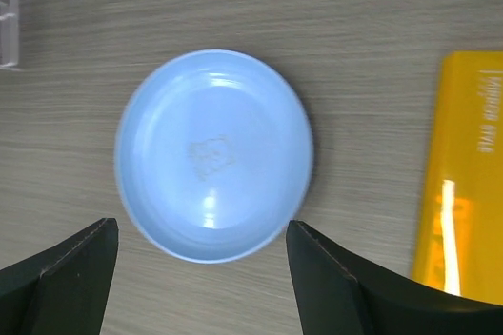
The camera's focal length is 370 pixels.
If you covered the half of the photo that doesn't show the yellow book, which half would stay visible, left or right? right
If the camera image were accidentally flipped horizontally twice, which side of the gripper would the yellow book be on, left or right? right
